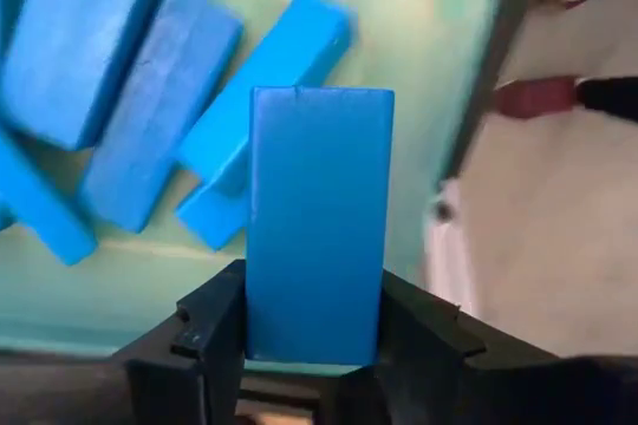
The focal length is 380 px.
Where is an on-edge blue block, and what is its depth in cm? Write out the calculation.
Pixel: (319, 128)
Opposite edges: (312, 363), (323, 89)
Size in pixels = sqrt((323 - 312)^2 + (363 - 89)^2) = 274 px
True size ≈ 6.0 cm
Depth = focal length * true size / size in pixels = 380 * 6.0 / 274 = 8.3 cm
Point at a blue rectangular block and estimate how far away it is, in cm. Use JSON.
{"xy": [295, 54], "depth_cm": 13.9}
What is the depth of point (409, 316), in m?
0.073
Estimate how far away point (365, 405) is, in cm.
18.1
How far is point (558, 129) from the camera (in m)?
1.041
